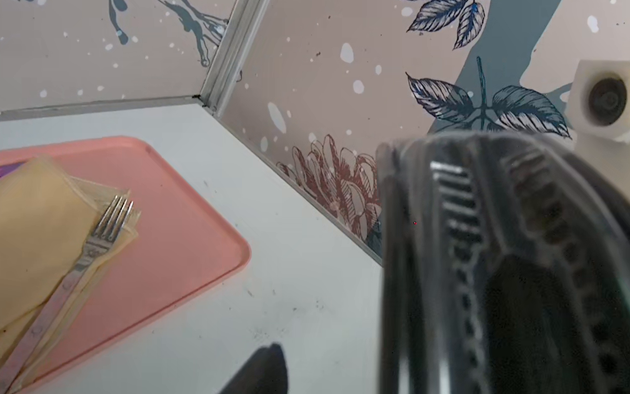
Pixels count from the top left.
What's the distance between the fork at [82, 271] and the spot at pixel [182, 57], in meters? 0.459 metres
In this picture, how far from the camera is the fork at [82, 271], in meters? 0.507 metres
I'd like to know the distance between the spot at pixel [84, 156] and the spot at pixel [267, 379]. Give it in meters. 0.622 metres
What is the true 3D distance from the spot at pixel [216, 298] to the spot at pixel [132, 0], in meters? 0.450 metres
hey which is further back, the spot at pixel [216, 298] or the spot at pixel [267, 379] the spot at pixel [216, 298]
Work out how far the spot at pixel [182, 57] is from the camera's viewpoint. Give it in meters. 0.844 metres
How much more distant from the viewpoint is the spot at pixel [132, 0] than the spot at pixel [185, 305], in meters? 0.164 metres
What's the range from the camera to the spot at pixel [84, 156], in meters? 0.643 metres
